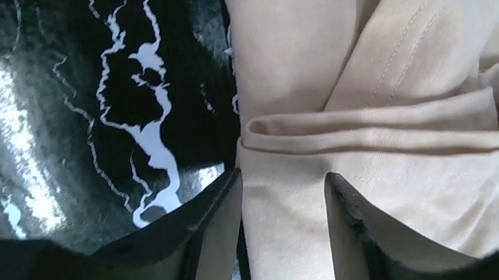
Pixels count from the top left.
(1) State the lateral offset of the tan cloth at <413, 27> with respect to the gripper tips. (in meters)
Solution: 0.051 m right
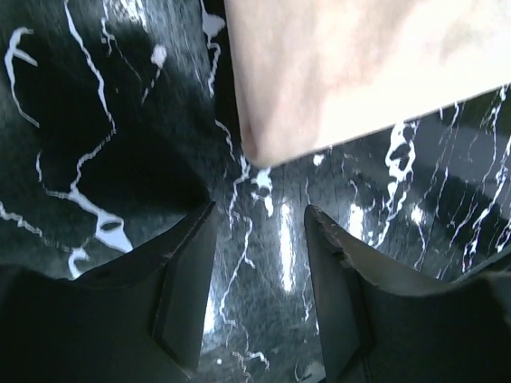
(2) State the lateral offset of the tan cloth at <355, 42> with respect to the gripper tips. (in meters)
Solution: 0.035 m right
